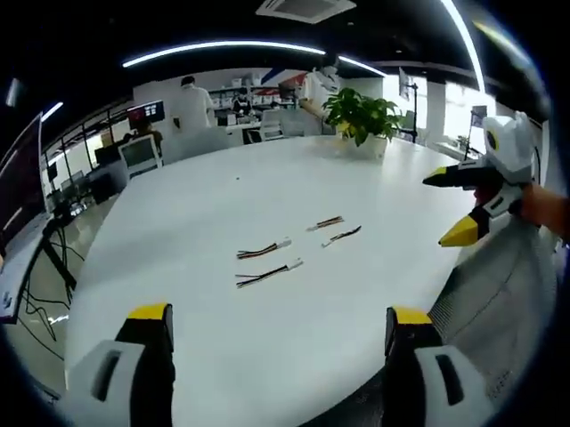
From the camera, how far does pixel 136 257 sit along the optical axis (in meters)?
0.291

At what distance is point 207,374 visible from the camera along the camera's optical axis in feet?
0.450

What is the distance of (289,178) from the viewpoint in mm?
575

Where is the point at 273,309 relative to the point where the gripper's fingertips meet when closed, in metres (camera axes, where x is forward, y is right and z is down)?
(0.089, -0.011, 0.058)

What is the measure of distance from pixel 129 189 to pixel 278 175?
28.80 inches

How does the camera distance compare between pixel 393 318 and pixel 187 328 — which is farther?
pixel 187 328

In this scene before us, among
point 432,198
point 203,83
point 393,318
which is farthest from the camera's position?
point 203,83

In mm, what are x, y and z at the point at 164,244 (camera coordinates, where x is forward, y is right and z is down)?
(326, -247, 47)

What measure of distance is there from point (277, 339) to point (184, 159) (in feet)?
3.818

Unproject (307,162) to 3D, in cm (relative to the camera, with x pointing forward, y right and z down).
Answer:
(72.1, 9.1, -23.5)

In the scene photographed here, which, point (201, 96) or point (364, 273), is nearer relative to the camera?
point (364, 273)

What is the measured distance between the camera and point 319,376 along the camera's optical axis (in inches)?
5.42

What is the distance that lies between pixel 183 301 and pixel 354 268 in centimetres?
25.2

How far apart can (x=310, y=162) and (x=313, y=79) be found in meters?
1.163

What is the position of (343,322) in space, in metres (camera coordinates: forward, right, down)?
(0.190, 0.069, 0.119)

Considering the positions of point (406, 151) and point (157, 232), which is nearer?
point (157, 232)

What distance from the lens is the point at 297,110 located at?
2.394m

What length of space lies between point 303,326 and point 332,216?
0.242 metres

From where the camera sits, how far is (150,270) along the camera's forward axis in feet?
0.864

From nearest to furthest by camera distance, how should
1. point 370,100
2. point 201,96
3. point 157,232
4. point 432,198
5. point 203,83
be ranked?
point 157,232 < point 432,198 < point 370,100 < point 201,96 < point 203,83

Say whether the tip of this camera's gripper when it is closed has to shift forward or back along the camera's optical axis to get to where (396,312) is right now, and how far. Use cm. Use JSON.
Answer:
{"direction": "back", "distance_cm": 3.7}

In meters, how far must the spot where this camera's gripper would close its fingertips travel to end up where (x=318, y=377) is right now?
0.113

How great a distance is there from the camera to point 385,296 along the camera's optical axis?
212mm

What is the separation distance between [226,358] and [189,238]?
0.251m

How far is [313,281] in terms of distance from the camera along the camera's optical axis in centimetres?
24.7

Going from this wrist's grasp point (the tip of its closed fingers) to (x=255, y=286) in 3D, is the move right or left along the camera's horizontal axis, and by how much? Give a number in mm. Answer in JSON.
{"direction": "left", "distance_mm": 38}

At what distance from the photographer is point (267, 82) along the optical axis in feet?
15.601
